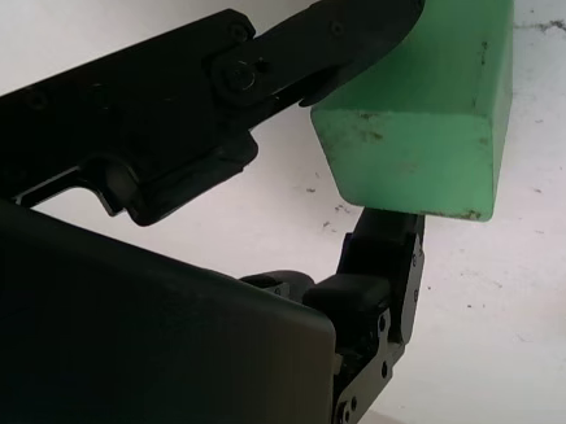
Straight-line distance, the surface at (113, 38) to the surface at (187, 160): 15.9 centimeters.
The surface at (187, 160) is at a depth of 8.5 centimeters.
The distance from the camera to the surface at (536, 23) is 14.1 centimeters.
